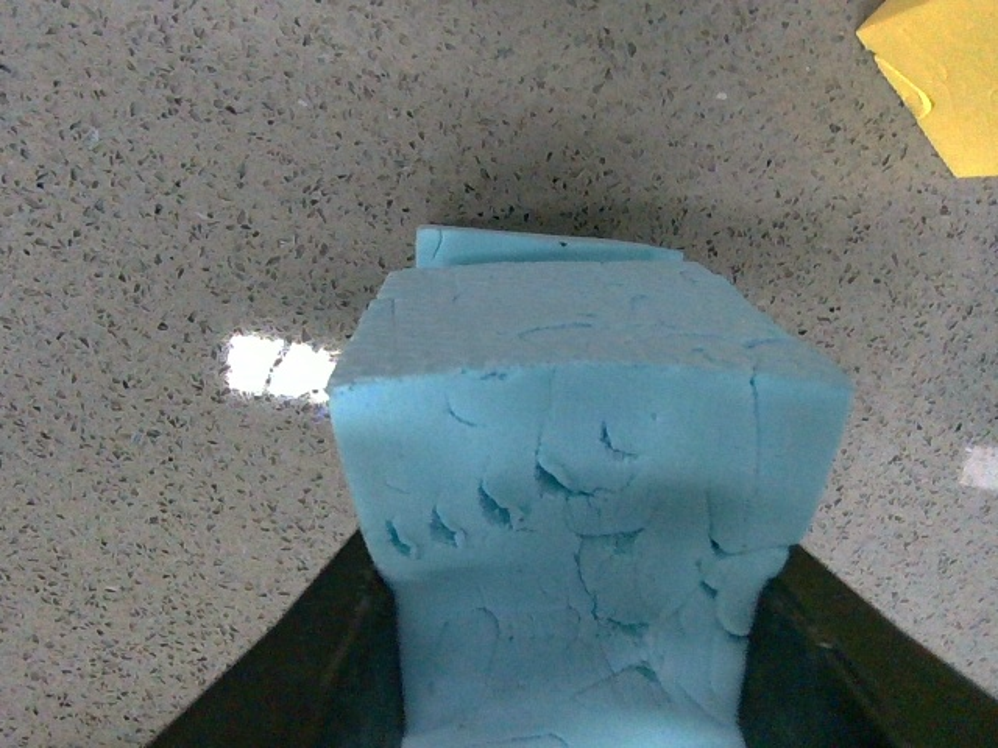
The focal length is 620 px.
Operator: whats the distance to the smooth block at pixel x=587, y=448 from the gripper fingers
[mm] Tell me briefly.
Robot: Looks like 34 millimetres.
